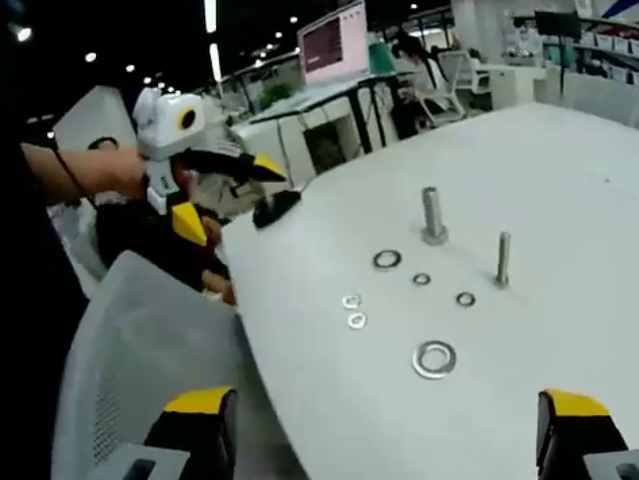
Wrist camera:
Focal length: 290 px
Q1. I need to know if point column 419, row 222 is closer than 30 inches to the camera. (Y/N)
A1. Y

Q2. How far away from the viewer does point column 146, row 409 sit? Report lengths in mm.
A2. Depth: 171 millimetres.

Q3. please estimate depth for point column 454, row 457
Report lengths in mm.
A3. Close to 132 millimetres.

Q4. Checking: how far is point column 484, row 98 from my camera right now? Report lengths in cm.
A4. About 256 centimetres from the camera.

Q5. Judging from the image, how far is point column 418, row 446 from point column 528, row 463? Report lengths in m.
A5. Best guess: 0.08 metres.

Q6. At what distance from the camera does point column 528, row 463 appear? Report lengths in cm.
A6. It's about 10 centimetres away.

